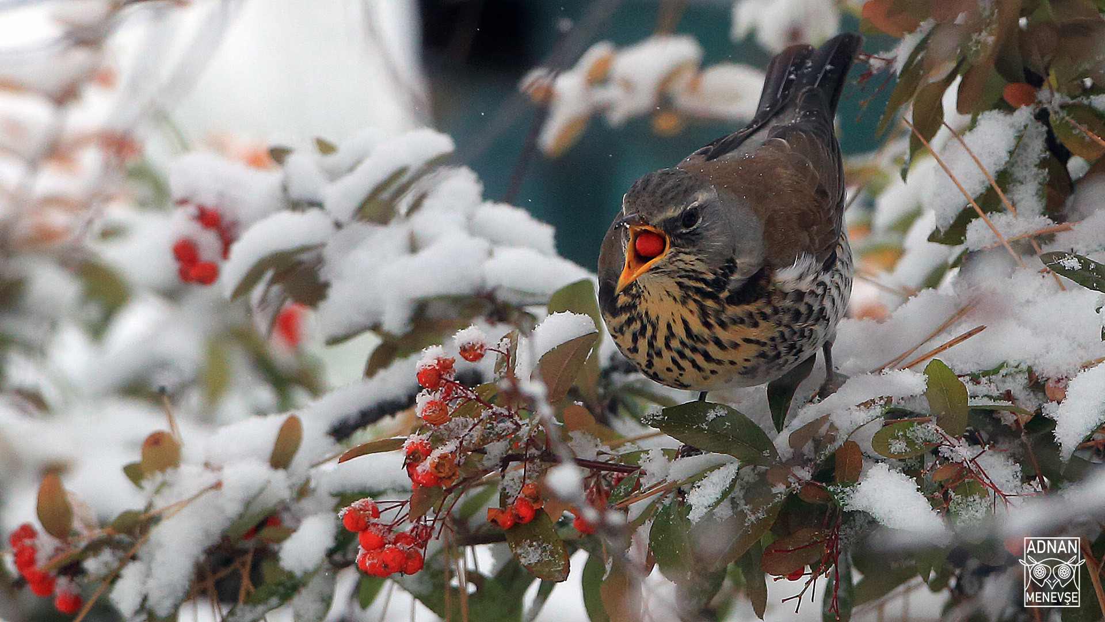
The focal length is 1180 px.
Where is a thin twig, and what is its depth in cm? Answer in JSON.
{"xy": [999, 196], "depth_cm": 45.5}
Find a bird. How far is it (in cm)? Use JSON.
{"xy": [740, 242], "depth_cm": 46.2}
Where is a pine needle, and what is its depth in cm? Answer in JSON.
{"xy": [967, 195], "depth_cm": 45.0}
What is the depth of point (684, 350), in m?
0.452
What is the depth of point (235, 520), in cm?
47.8
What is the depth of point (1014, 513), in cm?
36.7
